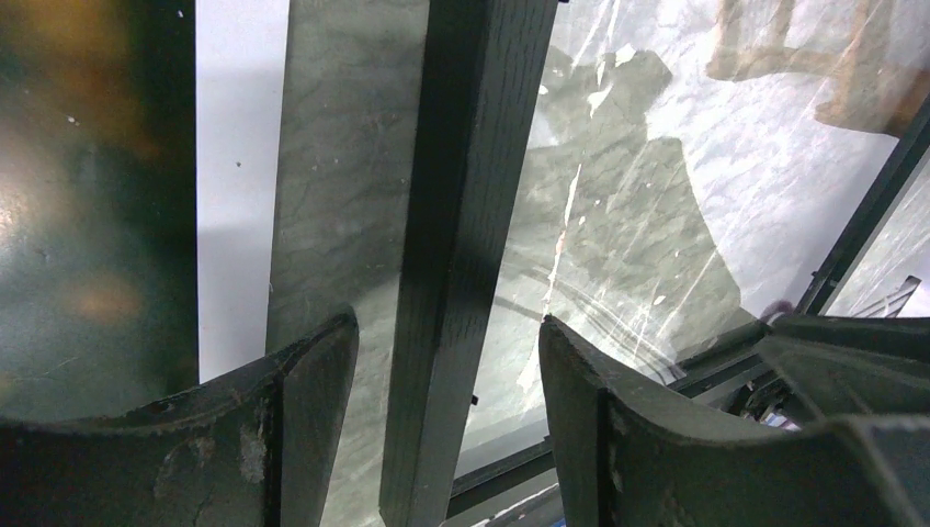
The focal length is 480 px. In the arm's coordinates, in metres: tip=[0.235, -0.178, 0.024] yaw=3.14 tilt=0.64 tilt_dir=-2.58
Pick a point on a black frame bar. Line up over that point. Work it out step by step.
Black frame bar: pixel (489, 35)
Going straight down, the gripper lands at: (444, 322)
Error right in the picture: about 0.006 m
Error up in the picture: about 0.082 m
Picture right, in the arm's axes = (cos(yaw), sin(yaw)) = (cos(3.14), sin(3.14)) = (-1.000, 0.002)
Picture up, in the arm's axes = (-sin(yaw), cos(yaw)) = (-0.002, -1.000)
Move = error right * picture right + error up * picture up = 0.006 * (-1.000, 0.002) + 0.082 * (-0.002, -1.000) = (-0.006, -0.082) m
Target = tip + move = (0.235, -0.178) + (-0.006, -0.082) = (0.229, -0.260) m
Distance to move = sqrt((-0.006)^2 + (-0.082)^2) = 0.082 m
Lined up to begin with (within 0.02 m)? 0.082 >= 0.02, so no
